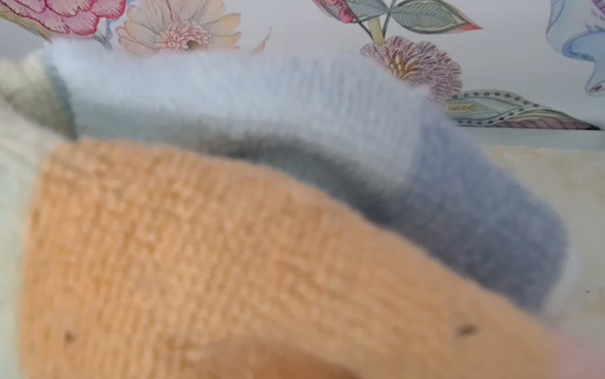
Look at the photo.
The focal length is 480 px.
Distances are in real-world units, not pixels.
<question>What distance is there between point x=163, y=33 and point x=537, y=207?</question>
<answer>15.8 inches</answer>
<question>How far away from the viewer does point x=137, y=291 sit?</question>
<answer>2.1 inches</answer>
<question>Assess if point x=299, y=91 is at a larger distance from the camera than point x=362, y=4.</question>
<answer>no</answer>
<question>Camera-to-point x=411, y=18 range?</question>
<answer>14.6 inches</answer>
